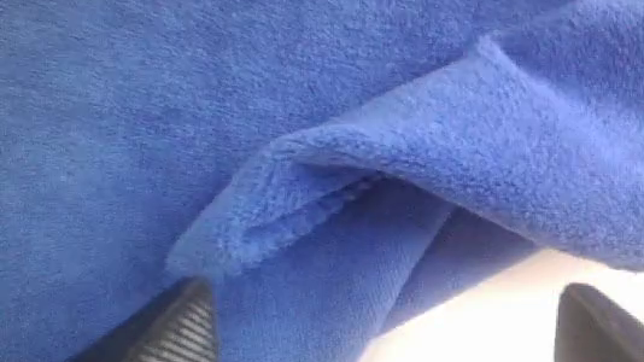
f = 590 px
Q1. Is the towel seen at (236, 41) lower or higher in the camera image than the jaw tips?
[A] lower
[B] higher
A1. [B]

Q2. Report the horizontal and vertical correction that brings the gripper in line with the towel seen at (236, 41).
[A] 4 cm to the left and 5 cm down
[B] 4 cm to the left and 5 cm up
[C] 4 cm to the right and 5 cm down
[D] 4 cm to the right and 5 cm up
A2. [B]

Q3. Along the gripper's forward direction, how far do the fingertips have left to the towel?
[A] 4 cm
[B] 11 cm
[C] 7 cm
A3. [C]

